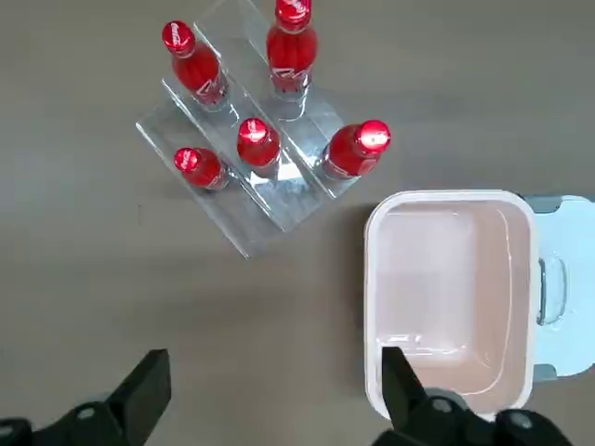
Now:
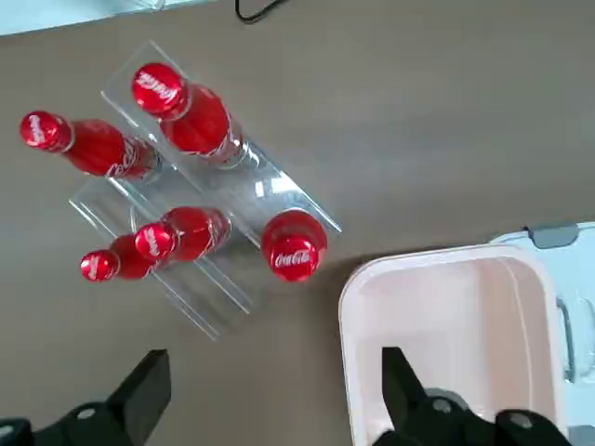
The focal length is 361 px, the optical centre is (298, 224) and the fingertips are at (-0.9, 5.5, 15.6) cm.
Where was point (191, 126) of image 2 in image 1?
[295, 45]
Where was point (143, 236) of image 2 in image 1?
[247, 127]
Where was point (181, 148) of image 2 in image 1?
[280, 64]
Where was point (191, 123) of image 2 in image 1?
[296, 41]
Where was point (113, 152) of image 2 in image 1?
[211, 70]
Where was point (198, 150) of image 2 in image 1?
[292, 68]
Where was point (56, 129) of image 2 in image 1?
[189, 37]
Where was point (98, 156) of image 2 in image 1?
[199, 71]
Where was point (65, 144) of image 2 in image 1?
[188, 52]
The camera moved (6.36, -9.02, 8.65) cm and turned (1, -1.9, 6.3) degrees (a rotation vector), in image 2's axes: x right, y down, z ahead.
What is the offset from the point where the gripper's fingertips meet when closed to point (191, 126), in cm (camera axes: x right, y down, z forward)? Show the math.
In image 1: (295, 45)
Lens distortion: small
With the camera's turn undone = (295, 45) rotated by (-1, 1.9, -6.3) degrees = (288, 54)
Disparity in x = 288 − 191 = 97 px
Pixels from centre = 288 − 298 = -10 px
Depth = (focal length × move right − pixels from centre × move ahead) ÷ disparity = (361 × 6.36 − (-10) × 8.65) ÷ 97 = (2295.96 − (-86.5)) ÷ 97 = 2382.46 ÷ 97 = 24.6 cm
Right of the camera = (x − centre x) × depth ÷ focal length = (191 − 298) × 24.6 ÷ 361 = -7.3 cm
Down from the camera = (y − centre y) × depth ÷ focal length = (126 − 224) × 24.6 ÷ 361 = -6.7 cm
From the fingertips = (right, down, depth) − fingertips = (-7.3, -6.7, 24.6) − (-0.9, 5.5, 15.6) = (-6.4, -12.2, 9.0) cm
Between the fingers? no
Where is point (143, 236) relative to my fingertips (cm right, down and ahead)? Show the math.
In image 1: (247, 127)
Lens distortion: small
With the camera's turn undone = (247, 127) rotated by (-1, 1.9, -6.3) degrees = (249, 140)
Disparity in x = 249 − 143 = 106 px
Pixels from centre = 249 − 298 = -49 px
Depth = (focal length × move right − pixels from centre × move ahead) ÷ disparity = (361 × 6.36 − (-49) × 8.65) ÷ 106 = (2295.96 − (-423.85)) ÷ 106 = 2719.81 ÷ 106 = 25.7 cm
Right of the camera = (x − centre x) × depth ÷ focal length = (143 − 298) × 25.7 ÷ 361 = -11.0 cm
Down from the camera = (y − centre y) × depth ÷ focal length = (236 − 224) × 25.7 ÷ 361 = 0.9 cm
From the fingertips = (right, down, depth) − fingertips = (-11.0, 0.9, 25.7) − (-0.9, 5.5, 15.6) = (-10.1, -4.6, 10.1) cm
Between the fingers? no
